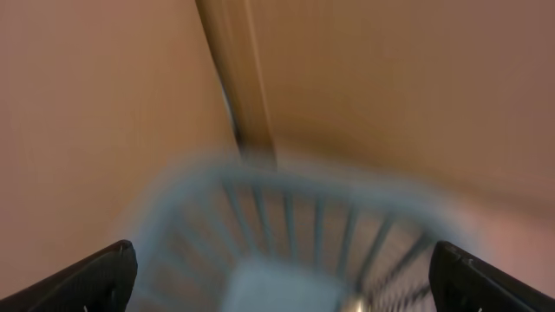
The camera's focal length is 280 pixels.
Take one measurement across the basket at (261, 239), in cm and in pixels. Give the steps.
Actual span ~ 27.9 cm
Opposite edges: (136, 236), (459, 239)
Span in pixels = sqrt((459 - 136)**2 + (239 - 236)**2) = 323 px
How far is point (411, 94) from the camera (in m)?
0.433
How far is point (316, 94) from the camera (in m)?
0.508
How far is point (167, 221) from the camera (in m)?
0.292
